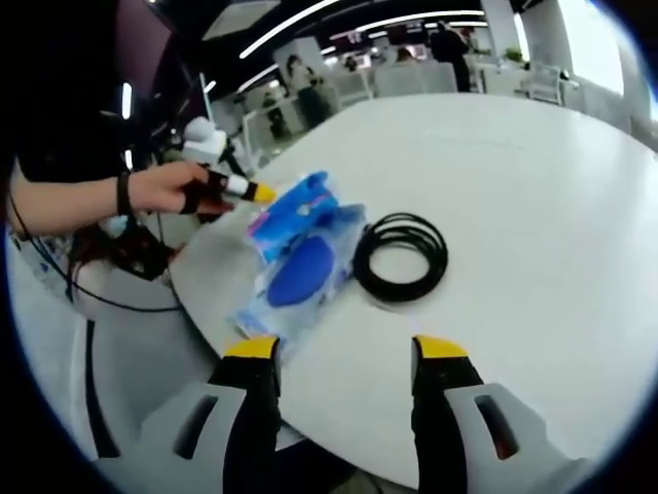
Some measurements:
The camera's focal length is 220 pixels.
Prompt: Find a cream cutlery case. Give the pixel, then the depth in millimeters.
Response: The camera can't see the cream cutlery case from here.

